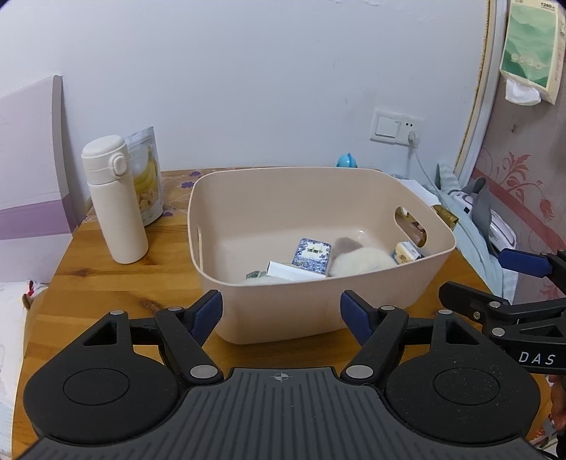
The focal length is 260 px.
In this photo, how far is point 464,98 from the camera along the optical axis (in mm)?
615

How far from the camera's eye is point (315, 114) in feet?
1.933

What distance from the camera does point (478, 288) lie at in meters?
0.361

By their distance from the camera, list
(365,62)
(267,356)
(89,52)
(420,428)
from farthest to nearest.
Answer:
(365,62) → (89,52) → (267,356) → (420,428)

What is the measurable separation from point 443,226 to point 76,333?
0.485 m

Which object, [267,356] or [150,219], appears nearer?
[267,356]

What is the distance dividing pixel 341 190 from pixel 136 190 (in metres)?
0.332

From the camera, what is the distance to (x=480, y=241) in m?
0.468

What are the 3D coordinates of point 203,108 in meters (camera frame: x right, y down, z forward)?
(-0.175, -0.275, 0.527)

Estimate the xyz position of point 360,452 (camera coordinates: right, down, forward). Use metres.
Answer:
(0.015, 0.042, 0.035)

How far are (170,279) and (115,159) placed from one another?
17.4 centimetres

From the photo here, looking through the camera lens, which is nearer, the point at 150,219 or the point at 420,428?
the point at 420,428

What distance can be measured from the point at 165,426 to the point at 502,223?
31.69 inches

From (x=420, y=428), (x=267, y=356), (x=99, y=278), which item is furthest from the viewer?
(x=99, y=278)

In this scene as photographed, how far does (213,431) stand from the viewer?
1.60 inches

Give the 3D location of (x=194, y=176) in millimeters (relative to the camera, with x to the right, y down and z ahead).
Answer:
(-201, -127, 576)

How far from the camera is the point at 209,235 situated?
0.369 meters

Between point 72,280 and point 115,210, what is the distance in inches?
5.66

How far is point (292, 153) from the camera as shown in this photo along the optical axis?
2.113 feet

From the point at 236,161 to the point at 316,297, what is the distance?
48.9 cm

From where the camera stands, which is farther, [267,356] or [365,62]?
[365,62]

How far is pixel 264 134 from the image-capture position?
1.957 ft

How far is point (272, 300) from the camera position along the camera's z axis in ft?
0.671
